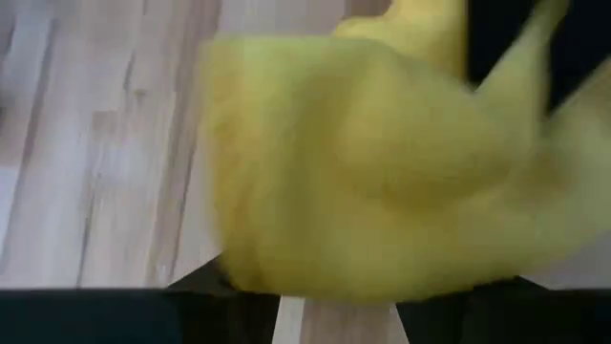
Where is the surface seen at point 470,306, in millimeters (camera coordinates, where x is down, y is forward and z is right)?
(24, 56, 30)

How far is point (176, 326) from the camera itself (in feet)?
0.12

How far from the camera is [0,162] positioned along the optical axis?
0.19m

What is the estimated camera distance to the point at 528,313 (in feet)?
0.14

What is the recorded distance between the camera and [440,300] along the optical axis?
67mm

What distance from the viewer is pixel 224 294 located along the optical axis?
0.05 meters

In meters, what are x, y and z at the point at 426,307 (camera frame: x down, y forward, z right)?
(0.031, 0.073, 0.028)

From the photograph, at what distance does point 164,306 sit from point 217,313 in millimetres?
11

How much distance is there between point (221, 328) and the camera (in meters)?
0.05

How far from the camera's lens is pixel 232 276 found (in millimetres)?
63

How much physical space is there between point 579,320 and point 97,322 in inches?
2.25

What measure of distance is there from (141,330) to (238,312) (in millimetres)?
20

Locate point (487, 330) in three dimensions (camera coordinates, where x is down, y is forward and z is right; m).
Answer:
(0.026, 0.052, 0.031)

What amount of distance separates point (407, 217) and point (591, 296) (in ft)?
0.12

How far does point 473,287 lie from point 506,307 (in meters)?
0.01

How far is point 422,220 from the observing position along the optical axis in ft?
0.23

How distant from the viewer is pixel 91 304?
35 mm
